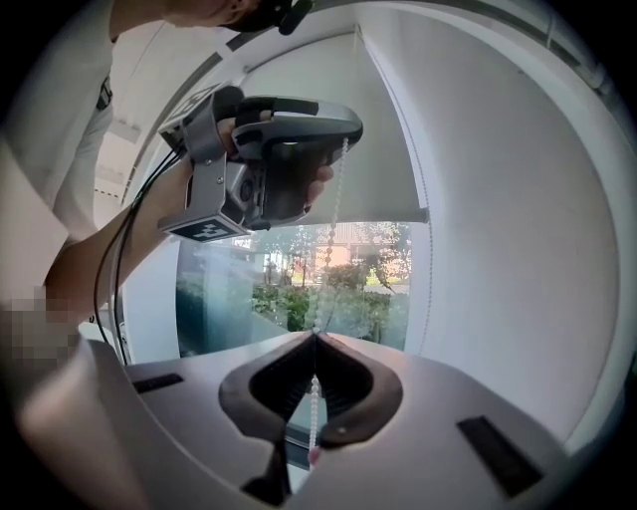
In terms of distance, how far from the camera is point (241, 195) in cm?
10.5

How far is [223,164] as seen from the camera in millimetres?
89

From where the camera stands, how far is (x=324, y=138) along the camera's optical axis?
0.110m

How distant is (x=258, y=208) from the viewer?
0.427ft

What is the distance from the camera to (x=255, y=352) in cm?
6.9

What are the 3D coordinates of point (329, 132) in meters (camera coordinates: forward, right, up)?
(0.103, 0.009, 0.102)

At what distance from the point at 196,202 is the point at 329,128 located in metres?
0.118

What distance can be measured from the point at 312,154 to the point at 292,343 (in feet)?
0.504

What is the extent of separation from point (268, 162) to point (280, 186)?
0.026 m

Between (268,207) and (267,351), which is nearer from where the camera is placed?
(267,351)

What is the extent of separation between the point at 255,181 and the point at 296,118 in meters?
0.063

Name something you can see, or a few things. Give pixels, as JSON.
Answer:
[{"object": "vertical bead chain", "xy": [335, 214]}, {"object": "roller blind", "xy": [384, 158]}]

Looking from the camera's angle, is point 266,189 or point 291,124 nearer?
point 291,124

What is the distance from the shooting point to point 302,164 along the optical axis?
0.415ft

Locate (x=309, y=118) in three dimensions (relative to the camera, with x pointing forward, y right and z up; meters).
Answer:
(0.092, -0.008, 0.107)

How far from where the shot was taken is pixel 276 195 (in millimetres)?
131

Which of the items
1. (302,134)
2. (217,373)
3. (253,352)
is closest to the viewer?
(217,373)

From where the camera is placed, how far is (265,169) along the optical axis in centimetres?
12.4
